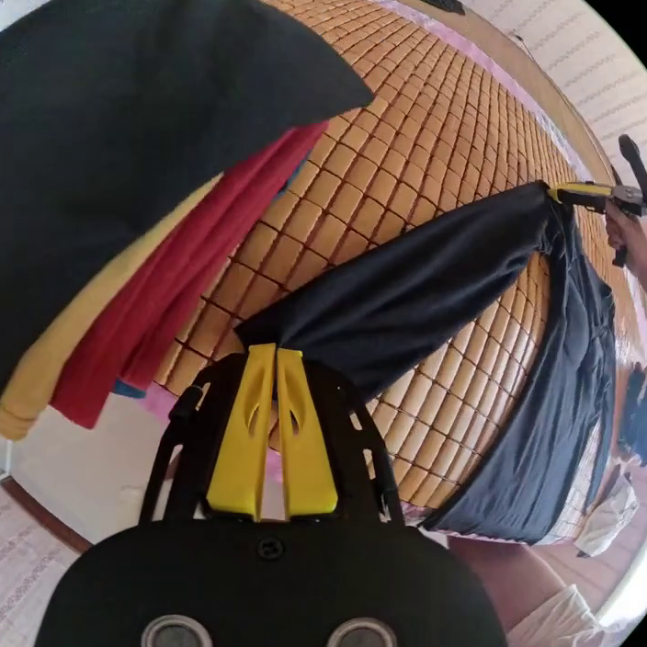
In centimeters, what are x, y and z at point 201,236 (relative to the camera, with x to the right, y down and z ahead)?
(-6.9, -5.2, 13.6)

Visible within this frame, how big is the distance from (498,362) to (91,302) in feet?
1.285

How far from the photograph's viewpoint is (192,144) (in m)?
0.088

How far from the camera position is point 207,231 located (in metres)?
0.136

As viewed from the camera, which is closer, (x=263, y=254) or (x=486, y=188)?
(x=263, y=254)

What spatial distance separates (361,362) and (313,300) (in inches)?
2.87

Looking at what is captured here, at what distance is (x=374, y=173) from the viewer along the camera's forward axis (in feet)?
0.845

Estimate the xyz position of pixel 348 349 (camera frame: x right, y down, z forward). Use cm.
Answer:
(2.3, 2.3, 23.4)

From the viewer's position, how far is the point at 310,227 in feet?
0.771

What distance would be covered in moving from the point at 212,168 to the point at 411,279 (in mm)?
202

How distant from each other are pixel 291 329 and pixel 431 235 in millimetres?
180

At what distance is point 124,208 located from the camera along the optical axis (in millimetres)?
85

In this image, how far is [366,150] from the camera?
25.7 cm

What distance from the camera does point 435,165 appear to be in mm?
286

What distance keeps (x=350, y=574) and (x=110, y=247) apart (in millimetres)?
144

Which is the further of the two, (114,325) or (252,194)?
(252,194)

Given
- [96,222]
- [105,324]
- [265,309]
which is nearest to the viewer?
[96,222]

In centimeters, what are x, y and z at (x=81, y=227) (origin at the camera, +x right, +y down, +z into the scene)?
(-10.2, -4.5, 7.6)

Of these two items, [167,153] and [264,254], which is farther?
[264,254]

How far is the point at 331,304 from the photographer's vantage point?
0.751 ft

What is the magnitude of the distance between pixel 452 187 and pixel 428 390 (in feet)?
0.814

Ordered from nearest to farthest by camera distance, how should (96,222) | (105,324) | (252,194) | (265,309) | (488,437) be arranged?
(96,222) < (105,324) < (252,194) < (265,309) < (488,437)

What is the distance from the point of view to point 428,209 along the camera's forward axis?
26.9cm
